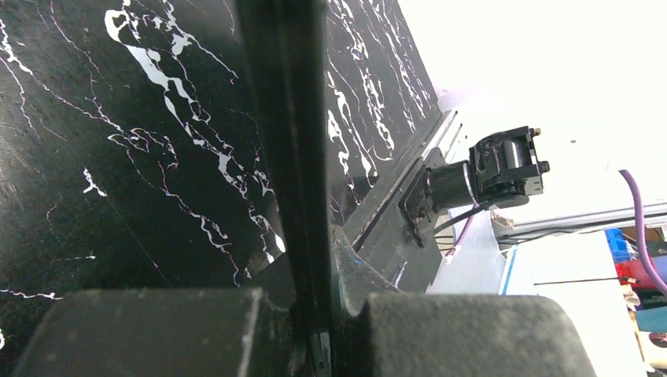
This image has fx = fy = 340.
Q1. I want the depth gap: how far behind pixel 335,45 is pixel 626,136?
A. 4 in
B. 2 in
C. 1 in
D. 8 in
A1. D

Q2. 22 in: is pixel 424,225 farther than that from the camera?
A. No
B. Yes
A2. A

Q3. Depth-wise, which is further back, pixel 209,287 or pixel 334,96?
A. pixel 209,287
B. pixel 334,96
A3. B

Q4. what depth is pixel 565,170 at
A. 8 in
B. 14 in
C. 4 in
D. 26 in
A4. D

